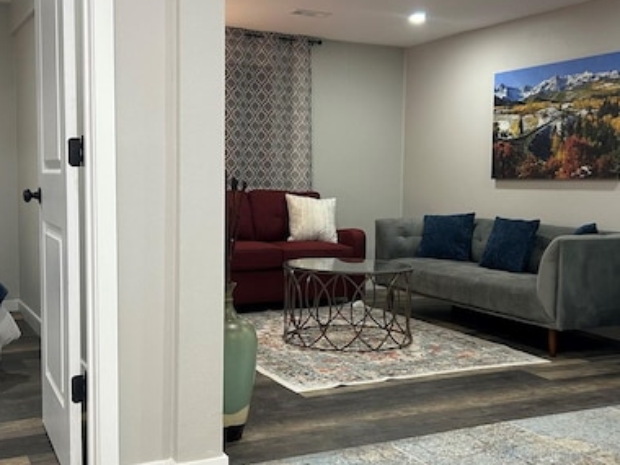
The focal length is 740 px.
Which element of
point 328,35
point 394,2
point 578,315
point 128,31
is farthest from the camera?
point 328,35

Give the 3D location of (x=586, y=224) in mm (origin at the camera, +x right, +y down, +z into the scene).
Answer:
(1914, -57, 5116)

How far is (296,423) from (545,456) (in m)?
1.01

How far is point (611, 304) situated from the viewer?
454cm

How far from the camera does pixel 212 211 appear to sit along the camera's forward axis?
2.39 metres

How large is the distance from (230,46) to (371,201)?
6.59ft

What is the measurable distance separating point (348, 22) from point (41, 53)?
3725mm

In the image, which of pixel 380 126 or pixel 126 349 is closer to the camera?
pixel 126 349

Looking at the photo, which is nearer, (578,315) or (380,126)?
(578,315)

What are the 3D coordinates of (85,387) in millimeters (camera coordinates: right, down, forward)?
(-725, 501, 2405)

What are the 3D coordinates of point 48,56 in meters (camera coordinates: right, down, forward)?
(-0.95, -0.64, 2.73)

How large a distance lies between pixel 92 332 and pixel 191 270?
0.36 meters

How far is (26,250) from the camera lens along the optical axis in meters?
5.41

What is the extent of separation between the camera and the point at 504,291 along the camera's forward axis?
15.6 feet

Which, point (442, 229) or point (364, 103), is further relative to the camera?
point (364, 103)

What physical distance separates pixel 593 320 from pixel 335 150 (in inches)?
129

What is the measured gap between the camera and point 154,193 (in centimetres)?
235

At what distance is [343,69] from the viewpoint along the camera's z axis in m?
7.07

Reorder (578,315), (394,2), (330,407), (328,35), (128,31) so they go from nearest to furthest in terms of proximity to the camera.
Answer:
(128,31), (330,407), (578,315), (394,2), (328,35)

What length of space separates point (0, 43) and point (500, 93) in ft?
12.9

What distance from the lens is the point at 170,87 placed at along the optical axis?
91.8 inches

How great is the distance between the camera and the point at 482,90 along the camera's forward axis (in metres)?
6.24

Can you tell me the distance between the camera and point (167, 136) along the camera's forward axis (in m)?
2.36
